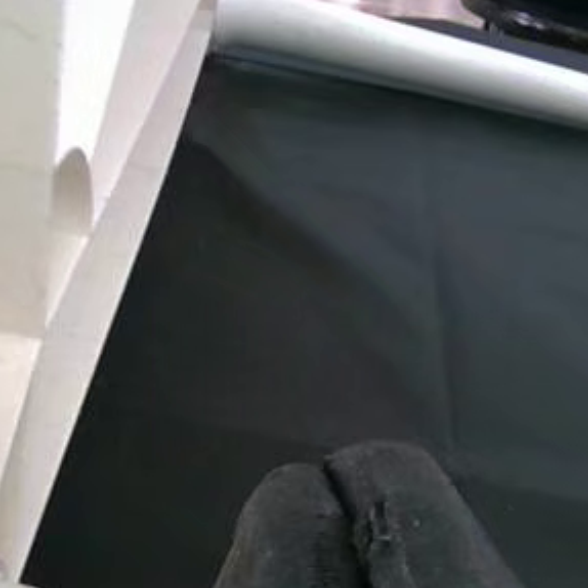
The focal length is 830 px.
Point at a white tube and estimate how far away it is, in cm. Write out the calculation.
Location: (371, 50)
Opposite edges: (479, 105), (493, 49)
Size in pixels = sqrt((493 - 479)**2 + (105 - 49)**2) = 58 px
True size ~ 3.6 cm
Distance from the camera = focal length * true size / size in pixels = 830 * 3.6 / 58 = 51.5 cm
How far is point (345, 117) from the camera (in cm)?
48.0
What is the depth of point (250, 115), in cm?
45.3
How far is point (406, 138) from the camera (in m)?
0.477
